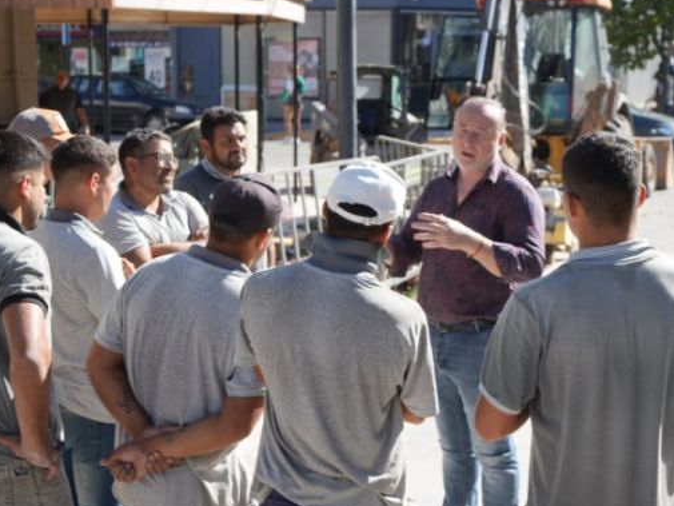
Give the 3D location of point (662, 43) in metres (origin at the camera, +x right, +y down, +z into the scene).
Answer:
(9.81, -6.32, 37.50)

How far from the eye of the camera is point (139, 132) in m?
5.12

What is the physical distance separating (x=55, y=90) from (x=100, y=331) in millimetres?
13385

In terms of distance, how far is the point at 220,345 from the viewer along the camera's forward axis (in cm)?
354

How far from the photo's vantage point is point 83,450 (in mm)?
4522

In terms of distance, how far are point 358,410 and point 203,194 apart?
2660 mm

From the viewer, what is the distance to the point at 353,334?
11.0 ft

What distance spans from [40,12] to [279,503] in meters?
13.6

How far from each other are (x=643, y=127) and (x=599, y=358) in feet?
69.3

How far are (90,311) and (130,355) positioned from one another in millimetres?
659

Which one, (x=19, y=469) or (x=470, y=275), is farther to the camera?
(x=470, y=275)

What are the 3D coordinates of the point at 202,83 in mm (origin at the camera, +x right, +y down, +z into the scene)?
(-4253, -5354, 39877)

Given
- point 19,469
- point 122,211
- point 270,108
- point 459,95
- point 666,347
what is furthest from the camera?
point 270,108

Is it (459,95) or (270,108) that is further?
(270,108)

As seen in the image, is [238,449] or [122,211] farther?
[122,211]

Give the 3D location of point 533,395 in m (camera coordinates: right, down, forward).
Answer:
(0.50, 0.37, 3.21)

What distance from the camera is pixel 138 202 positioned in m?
5.13

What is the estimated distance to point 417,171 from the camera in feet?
34.6

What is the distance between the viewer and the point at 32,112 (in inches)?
212

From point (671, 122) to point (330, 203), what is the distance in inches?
846

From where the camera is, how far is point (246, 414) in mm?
3533

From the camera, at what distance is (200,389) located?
3.57 meters

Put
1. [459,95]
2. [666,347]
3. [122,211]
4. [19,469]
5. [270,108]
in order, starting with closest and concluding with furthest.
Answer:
[666,347] < [19,469] < [122,211] < [459,95] < [270,108]
